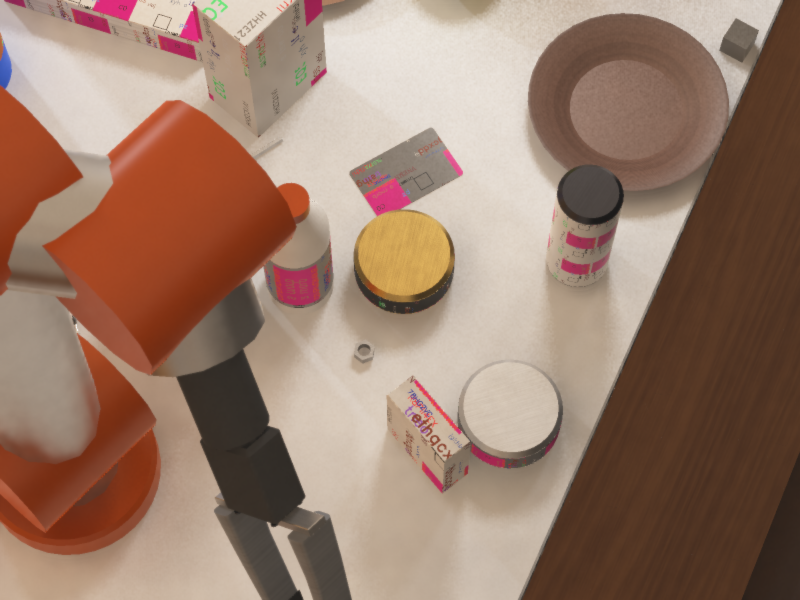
Distance of the can at x=584, y=225 from the lens? 1.54m.
Estimate depth: the box at x=260, y=55. 1.60m.
distance camera the block at x=739, y=40 1.72m.
Compute the norm of the vector from the spot at pixel x=414, y=295 to the can at x=584, y=225. 0.16m.
